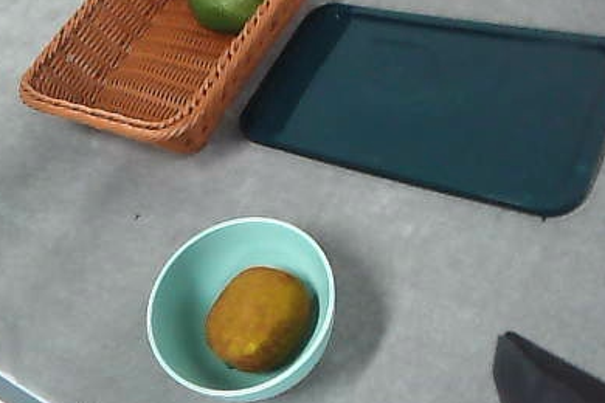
Q1. Going by the photo, to move the dark plate at (442, 101) to where the yellowish fruit at (259, 318) is, would you go right or left?
A1. Left

Q2. If the gripper moves 900mm straight forward, do its fingertips overshoot the position level with the dark plate at (442, 101)? Reply YES or NO.
A2. YES

Q3. On screen, is the dark plate at (442, 101) positioned down or up compared with the yellowish fruit at (259, 318)?
A3. Up

